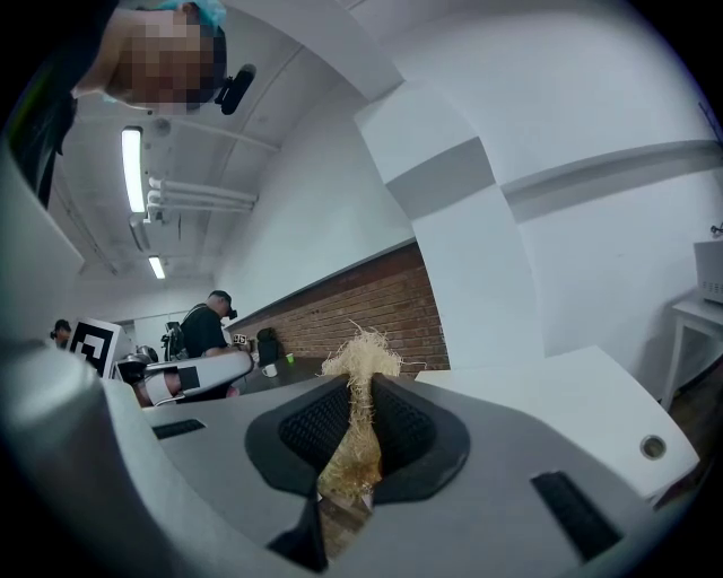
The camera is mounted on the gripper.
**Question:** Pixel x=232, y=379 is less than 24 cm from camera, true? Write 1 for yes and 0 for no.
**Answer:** 1

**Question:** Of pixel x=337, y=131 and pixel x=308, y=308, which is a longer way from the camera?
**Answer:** In this photo, of pixel x=337, y=131 and pixel x=308, y=308, the more distant one is pixel x=308, y=308.

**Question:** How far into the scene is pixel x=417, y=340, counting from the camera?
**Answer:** The depth of pixel x=417, y=340 is 97.0 cm.

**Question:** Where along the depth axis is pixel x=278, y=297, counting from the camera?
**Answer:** The camera is separated from pixel x=278, y=297 by 163.4 cm.

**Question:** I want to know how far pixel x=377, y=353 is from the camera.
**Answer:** Looking through the camera, pixel x=377, y=353 is about 11.2 cm away.

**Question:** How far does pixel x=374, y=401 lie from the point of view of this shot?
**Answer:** The estimated depth of pixel x=374, y=401 from the camera is 9.8 cm.

